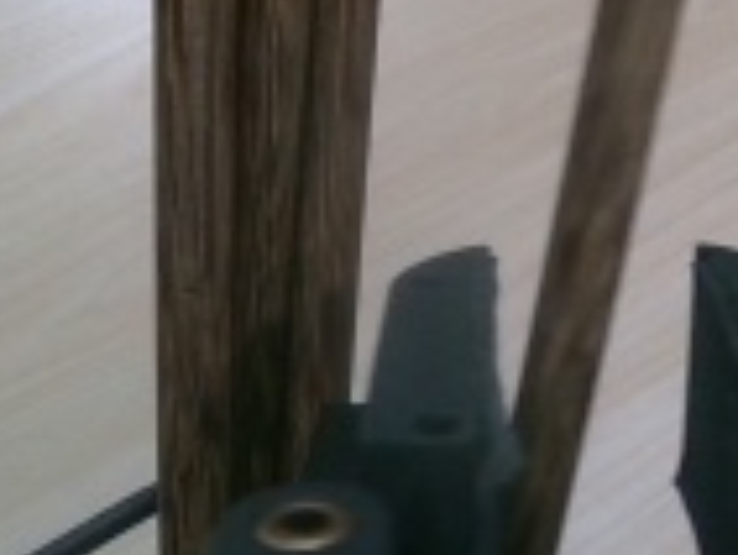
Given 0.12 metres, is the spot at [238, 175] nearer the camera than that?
Yes

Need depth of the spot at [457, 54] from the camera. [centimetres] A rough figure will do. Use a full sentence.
The estimated depth of the spot at [457, 54] from the camera is 37 centimetres.

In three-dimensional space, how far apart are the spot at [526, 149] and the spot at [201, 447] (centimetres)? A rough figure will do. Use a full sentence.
The real-world distance between the spot at [526, 149] and the spot at [201, 447] is approximately 27 centimetres.

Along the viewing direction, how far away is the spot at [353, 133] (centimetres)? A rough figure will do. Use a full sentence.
Seen from the camera, the spot at [353, 133] lies at a depth of 9 centimetres.

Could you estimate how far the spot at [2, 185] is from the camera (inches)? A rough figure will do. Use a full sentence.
The z-distance from the camera to the spot at [2, 185] is 13 inches.

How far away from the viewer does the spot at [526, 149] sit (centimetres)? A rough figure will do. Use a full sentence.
The camera sees the spot at [526, 149] at a depth of 34 centimetres.

